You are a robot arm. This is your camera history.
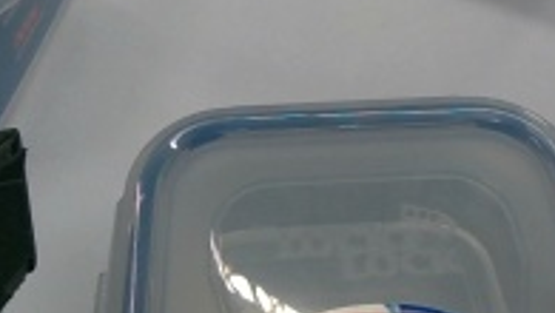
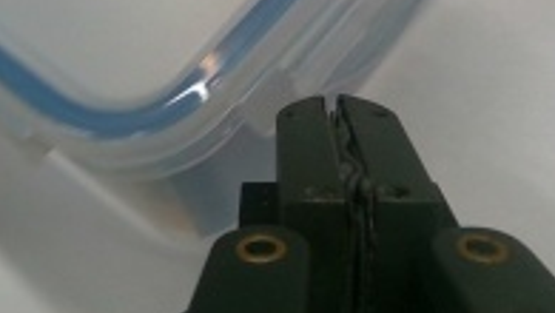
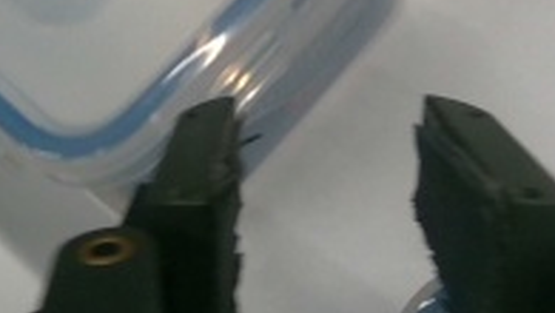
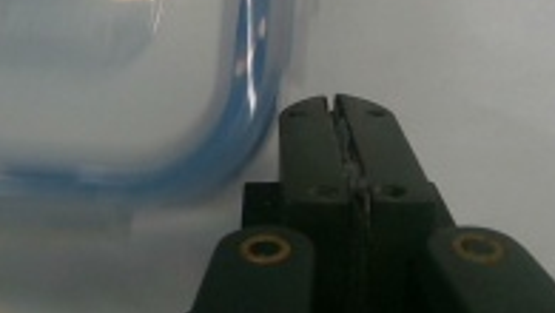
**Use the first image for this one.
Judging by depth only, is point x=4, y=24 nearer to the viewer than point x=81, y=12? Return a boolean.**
true

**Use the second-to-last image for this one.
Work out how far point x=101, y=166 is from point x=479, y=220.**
7.1 centimetres

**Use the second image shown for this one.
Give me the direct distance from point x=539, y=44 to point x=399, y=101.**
4.2 centimetres

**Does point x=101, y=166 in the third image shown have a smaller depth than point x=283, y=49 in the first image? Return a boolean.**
true

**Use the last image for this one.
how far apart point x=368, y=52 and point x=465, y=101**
2.5 centimetres

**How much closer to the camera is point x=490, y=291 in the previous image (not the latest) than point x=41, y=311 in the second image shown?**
7.2 centimetres

